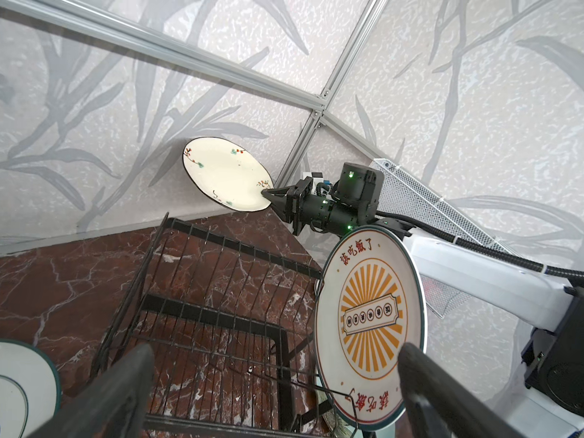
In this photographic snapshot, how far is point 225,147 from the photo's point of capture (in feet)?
1.744

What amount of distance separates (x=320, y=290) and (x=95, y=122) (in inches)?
18.59

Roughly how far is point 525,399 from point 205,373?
18.29 inches

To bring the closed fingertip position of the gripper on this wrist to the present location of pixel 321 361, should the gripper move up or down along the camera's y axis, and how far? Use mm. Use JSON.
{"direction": "down", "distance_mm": 131}

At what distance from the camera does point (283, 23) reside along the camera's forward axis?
537 mm

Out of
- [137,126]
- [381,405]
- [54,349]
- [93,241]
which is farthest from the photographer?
[93,241]

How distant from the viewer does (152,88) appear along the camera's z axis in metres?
0.438

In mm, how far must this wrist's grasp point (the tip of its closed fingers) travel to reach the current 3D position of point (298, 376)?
506

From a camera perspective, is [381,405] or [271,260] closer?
[381,405]

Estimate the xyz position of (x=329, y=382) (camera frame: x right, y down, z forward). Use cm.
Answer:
(4.5, 19.1, 31.1)

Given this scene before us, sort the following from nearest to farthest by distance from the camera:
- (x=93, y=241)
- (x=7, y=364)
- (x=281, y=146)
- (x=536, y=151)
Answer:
(x=7, y=364) → (x=93, y=241) → (x=536, y=151) → (x=281, y=146)

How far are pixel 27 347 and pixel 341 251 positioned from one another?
46.4 centimetres

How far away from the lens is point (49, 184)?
41.7 centimetres

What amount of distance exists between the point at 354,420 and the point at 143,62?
562mm

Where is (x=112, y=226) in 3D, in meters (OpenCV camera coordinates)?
(-0.433, 0.016, 0.562)

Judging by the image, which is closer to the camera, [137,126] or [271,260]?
[271,260]

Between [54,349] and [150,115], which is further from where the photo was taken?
[150,115]

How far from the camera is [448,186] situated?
2.118 ft

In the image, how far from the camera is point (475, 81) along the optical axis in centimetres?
58.8

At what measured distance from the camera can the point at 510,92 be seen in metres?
0.557

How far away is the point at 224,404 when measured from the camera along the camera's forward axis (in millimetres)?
419

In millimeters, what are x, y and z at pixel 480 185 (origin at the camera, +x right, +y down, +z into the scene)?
(438, -75, 608)

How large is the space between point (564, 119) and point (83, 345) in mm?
955

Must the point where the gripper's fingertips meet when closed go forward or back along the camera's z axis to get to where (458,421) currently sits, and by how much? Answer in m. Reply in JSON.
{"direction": "back", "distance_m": 0.028}

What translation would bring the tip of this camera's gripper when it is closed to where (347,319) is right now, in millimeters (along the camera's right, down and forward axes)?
(78, 74, 233)

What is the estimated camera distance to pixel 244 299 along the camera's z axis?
0.591 meters

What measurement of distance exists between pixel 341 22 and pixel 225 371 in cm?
81.6
